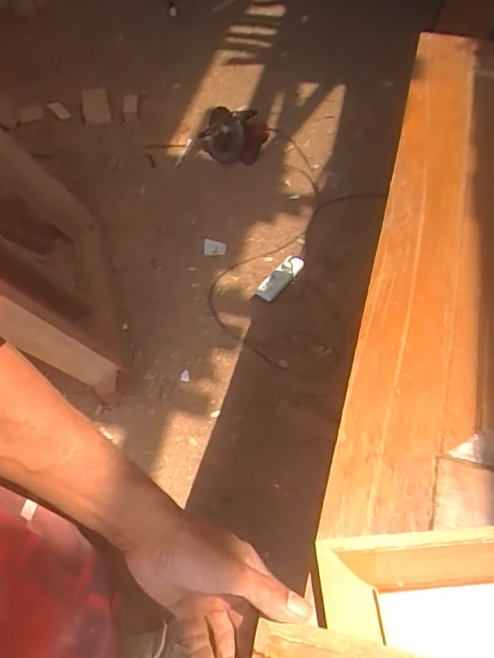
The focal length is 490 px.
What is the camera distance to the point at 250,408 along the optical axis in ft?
4.465

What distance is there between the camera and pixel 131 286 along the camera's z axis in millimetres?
1694

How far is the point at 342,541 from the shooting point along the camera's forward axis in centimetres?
41.9

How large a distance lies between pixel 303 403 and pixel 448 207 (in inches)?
30.73

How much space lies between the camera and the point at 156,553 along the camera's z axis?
0.360 meters

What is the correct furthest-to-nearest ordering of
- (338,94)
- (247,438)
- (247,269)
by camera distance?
(338,94) > (247,269) > (247,438)

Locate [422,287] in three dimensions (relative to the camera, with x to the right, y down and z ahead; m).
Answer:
(0.213, -0.050, 0.594)

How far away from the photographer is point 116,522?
1.205 ft

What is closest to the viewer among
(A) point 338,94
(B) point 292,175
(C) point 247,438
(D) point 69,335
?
(D) point 69,335

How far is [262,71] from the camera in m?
2.290

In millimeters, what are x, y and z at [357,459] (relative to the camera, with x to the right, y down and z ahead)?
(108, 128, 478)

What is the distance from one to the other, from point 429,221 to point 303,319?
87.1 cm

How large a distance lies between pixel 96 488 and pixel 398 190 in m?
0.568

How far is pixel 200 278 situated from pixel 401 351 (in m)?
1.117

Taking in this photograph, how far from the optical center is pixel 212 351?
1437 millimetres

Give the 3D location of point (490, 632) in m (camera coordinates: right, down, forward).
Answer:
(0.183, 0.228, 0.367)

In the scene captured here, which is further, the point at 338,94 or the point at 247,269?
the point at 338,94

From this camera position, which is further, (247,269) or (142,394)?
(247,269)

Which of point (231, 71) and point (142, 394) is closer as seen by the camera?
point (142, 394)

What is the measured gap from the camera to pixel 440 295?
1.932 ft

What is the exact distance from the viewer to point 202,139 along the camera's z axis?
191.3 centimetres

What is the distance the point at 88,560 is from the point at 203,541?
0.101 metres

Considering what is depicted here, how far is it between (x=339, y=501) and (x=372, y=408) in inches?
4.09
